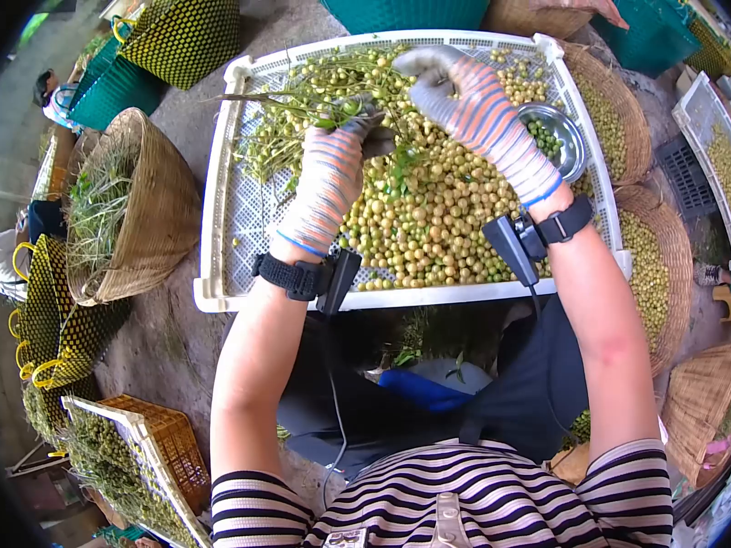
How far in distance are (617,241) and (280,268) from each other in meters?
0.576

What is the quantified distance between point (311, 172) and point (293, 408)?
310 mm

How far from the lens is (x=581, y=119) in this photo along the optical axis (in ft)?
1.308

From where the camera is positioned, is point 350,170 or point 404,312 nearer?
point 350,170

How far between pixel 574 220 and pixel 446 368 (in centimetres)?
43.7

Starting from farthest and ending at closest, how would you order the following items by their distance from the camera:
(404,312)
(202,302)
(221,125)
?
1. (404,312)
2. (221,125)
3. (202,302)

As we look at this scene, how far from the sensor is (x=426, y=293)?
0.420 meters

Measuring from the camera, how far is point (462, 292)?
0.410 metres

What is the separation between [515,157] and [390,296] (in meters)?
0.283

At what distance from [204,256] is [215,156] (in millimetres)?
217

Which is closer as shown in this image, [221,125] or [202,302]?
[202,302]

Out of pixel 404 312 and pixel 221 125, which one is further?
pixel 404 312

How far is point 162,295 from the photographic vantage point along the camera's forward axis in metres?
0.889

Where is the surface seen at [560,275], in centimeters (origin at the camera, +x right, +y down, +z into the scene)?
(18.4, 0.2, 22.0)

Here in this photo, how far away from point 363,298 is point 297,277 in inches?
8.20

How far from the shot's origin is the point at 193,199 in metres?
0.744

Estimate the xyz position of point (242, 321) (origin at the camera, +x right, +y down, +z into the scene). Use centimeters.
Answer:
(-11.2, 4.3, 23.7)

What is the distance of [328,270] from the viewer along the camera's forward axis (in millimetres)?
274

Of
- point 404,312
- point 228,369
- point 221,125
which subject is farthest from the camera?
point 404,312

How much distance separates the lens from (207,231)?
1.594 ft

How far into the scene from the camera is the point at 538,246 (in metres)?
0.209

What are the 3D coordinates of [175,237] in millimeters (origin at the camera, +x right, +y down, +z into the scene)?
(-551, -101, 673)

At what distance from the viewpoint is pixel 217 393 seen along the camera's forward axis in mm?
228
